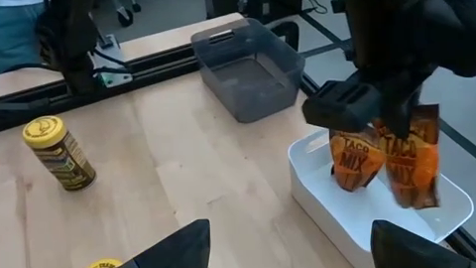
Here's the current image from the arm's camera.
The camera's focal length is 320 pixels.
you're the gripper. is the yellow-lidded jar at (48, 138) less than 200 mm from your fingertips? No.
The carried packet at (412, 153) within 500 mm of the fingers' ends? Yes.
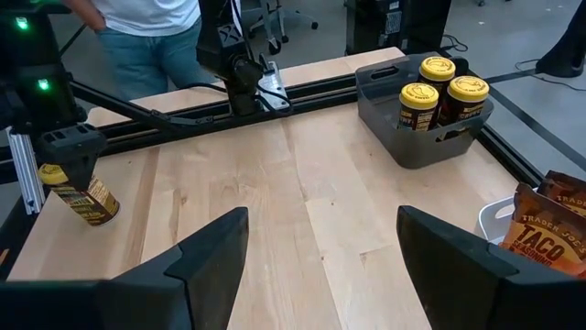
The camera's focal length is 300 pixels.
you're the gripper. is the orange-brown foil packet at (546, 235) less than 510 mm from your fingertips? Yes.
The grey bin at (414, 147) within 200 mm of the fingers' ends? No.
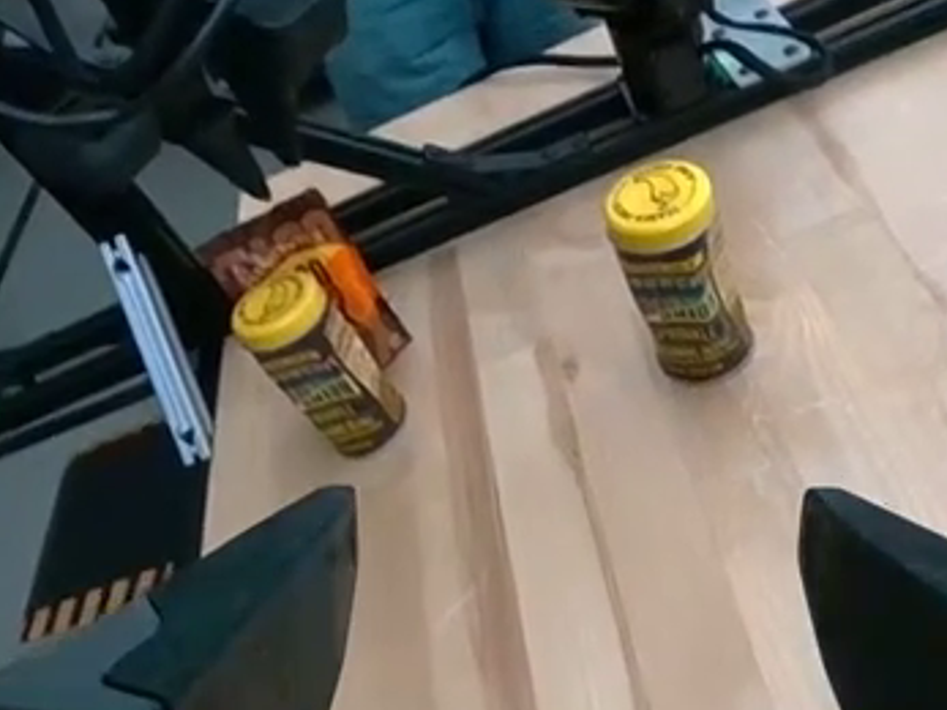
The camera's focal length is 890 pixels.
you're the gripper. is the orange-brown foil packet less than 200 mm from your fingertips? No.
